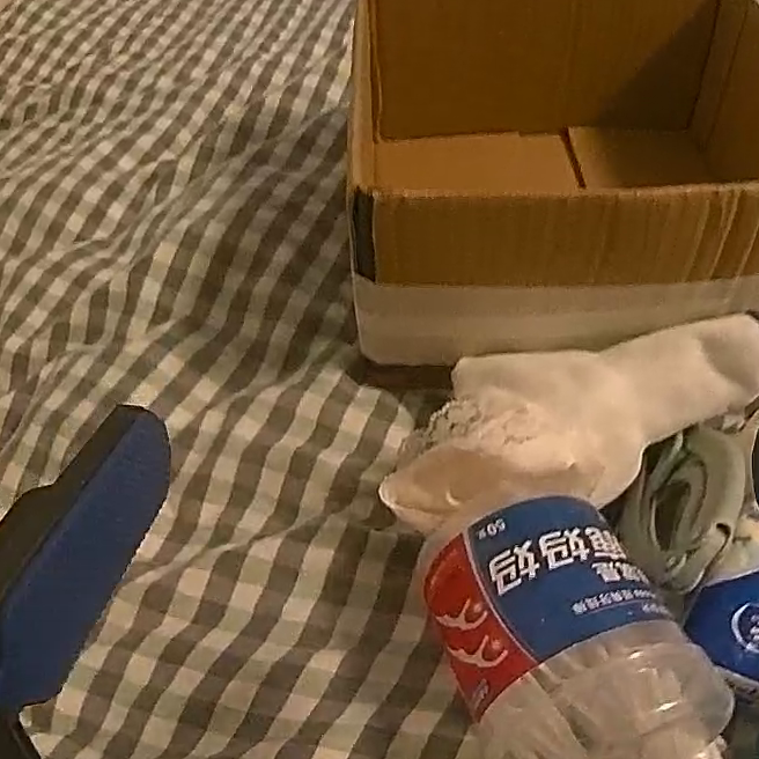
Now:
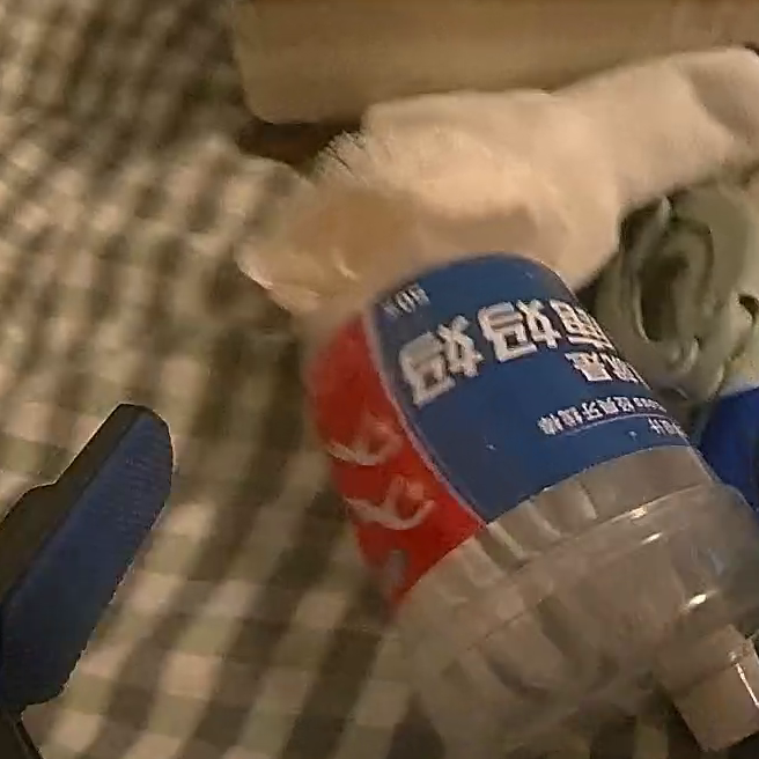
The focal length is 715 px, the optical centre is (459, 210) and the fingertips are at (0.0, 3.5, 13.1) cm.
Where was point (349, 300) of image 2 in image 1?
[455, 524]
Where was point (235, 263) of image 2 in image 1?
[357, 478]
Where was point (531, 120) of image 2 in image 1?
[581, 382]
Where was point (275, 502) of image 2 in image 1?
[388, 650]
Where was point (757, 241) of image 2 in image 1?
[735, 481]
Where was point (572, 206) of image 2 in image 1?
[608, 449]
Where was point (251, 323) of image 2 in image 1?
[366, 520]
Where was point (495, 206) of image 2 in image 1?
[555, 465]
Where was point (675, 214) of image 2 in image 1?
[685, 447]
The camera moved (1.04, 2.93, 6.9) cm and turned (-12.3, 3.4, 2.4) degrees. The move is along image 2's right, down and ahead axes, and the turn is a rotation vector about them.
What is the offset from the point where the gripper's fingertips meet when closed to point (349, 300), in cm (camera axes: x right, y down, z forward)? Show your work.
In image 1: (455, 524)
Lens distortion: noticeable, but triangulation still works here
Without the rotation = (455, 524) rotated by (12.3, -3.4, -2.4) degrees = (423, 355)
Disparity in x = 423 - 349 = 74 px
Pixels from centre = 423 - 459 = -36 px
Depth = (focal length × move right - pixels from centre × move ahead) / disparity = (715 × 1.04 - (-36) × 6.9) / 74 = (743.6 - (-248.4)) / 74 = 992 / 74 = 13.4 cm
Right of the camera = (x - centre x) × depth / focal length = (349 - 459) × 13.4 / 715 = -2.1 cm
Down from the camera = (y - centre y) × depth / focal length = (300 - 210) × 13.4 / 715 = 1.7 cm
Offset = (right, down, depth) - fingertips = (-2.1, 1.7, 13.4) - (0.0, 3.5, 13.1) = (-2.1, -1.8, 0.3) cm
If I closed now, would that point be between the fingertips? maybe
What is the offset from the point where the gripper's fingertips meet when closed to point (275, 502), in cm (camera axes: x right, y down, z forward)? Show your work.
In image 1: (388, 650)
Lens distortion: noticeable, but triangulation still works here
Without the rotation = (388, 650) rotated by (12.3, -3.4, -2.4) degrees = (368, 466)
Disparity in x = 368 - 275 = 93 px
Pixels from centre = 368 - 459 = -91 px
Depth = (focal length × move right - pixels from centre × move ahead) / disparity = (715 × 1.04 - (-91) × 6.9) / 93 = (743.6 - (-627.9)) / 93 = 1371.5 / 93 = 14.7 cm
Right of the camera ≈ -4.1 cm
Down from the camera ≈ 6.5 cm
Offset = (right, down, depth) - fingertips = (-4.1, 6.5, 14.7) - (0.0, 3.5, 13.1) = (-4.1, 3.0, 1.6) cm
If I closed now, would that point be between the fingertips? no
